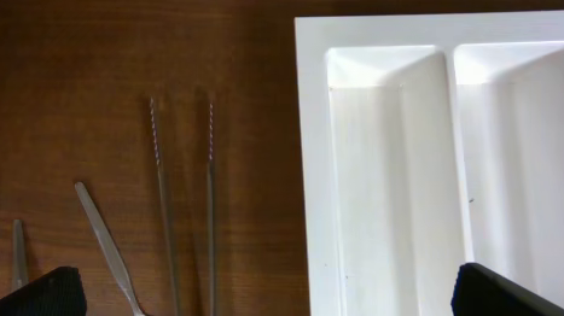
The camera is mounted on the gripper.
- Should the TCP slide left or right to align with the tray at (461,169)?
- right
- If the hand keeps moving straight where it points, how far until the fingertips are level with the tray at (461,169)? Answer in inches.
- approx. 5.1 inches
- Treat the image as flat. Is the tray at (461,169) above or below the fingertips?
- above
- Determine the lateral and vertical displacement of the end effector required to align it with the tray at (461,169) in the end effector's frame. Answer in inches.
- 4.4 inches to the right, 1.5 inches down
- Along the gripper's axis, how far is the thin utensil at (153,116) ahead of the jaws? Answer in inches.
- approx. 7.4 inches
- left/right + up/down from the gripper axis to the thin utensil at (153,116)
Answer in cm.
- 8.3 centimeters to the left, 2.9 centimeters down
